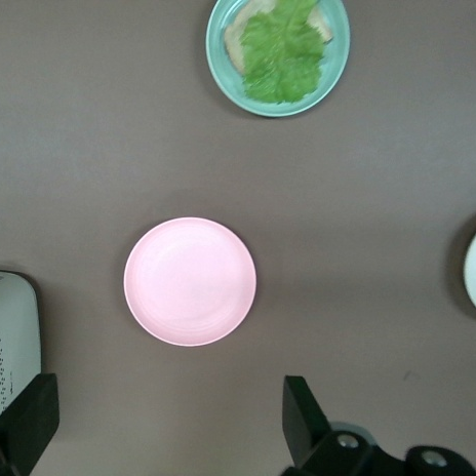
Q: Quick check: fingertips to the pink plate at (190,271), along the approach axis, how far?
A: 0.449m
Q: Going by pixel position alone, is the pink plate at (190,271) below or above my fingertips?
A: above
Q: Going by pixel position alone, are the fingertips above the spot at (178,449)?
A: yes
